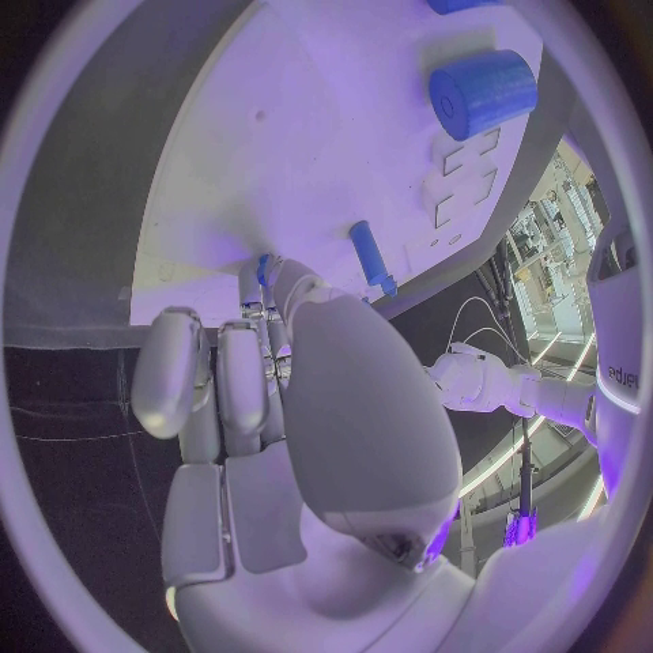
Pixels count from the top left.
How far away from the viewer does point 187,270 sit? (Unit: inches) Approx. 4.7 inches
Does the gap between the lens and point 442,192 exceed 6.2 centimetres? Yes
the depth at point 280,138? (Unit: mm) Approx. 68 millimetres
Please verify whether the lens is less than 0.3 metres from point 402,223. Yes
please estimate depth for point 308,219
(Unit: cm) Approx. 11.9 centimetres
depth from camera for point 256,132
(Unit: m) Approx. 0.062 metres
